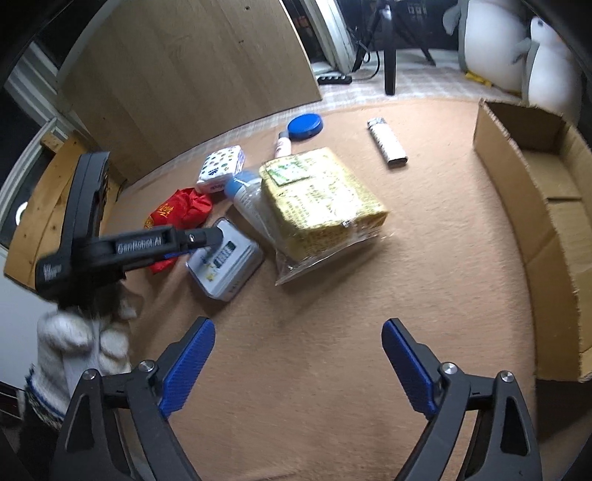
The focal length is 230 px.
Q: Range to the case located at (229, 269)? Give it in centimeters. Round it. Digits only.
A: 21
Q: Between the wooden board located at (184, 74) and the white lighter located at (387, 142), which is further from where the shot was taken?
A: wooden board
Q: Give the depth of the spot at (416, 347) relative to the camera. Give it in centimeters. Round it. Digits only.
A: 8
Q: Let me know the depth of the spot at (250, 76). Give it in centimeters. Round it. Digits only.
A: 29
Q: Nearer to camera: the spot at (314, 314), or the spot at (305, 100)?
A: spot at (314, 314)
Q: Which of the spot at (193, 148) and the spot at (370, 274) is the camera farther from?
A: spot at (193, 148)
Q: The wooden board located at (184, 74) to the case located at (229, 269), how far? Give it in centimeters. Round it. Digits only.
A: 37
